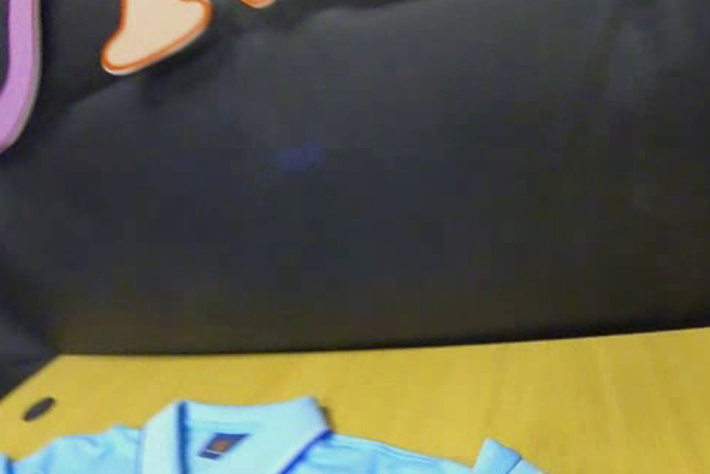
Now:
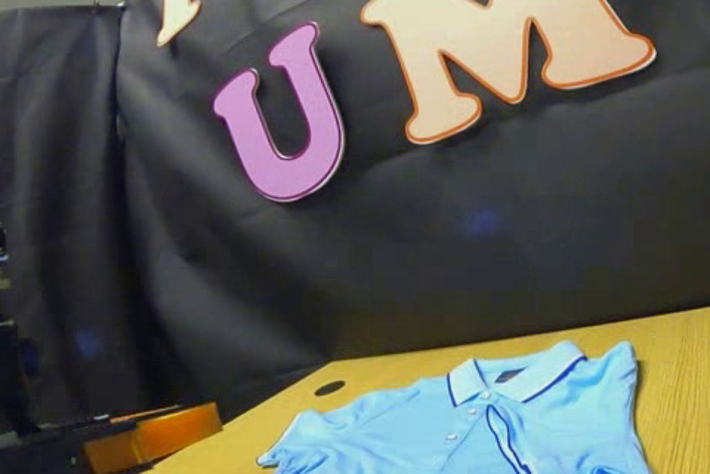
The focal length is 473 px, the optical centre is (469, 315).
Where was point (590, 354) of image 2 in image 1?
[339, 428]
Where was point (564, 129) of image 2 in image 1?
[339, 48]
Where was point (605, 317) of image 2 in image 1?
[370, 345]
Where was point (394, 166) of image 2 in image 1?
[97, 105]
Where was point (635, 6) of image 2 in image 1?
out of view
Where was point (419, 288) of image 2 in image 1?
[123, 287]
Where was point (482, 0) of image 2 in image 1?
out of view
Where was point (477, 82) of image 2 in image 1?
out of view
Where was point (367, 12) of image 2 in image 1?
out of view
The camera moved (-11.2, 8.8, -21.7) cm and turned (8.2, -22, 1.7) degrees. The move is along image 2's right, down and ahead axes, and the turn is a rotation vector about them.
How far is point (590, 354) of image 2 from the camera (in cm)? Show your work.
Same point in image 1: (339, 428)
Lens distortion: too large to triangulate
Estimated depth ≈ 53.5 cm
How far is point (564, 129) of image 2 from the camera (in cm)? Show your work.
Same point in image 1: (339, 48)
Lens distortion: too large to triangulate
Estimated depth ≈ 54.9 cm
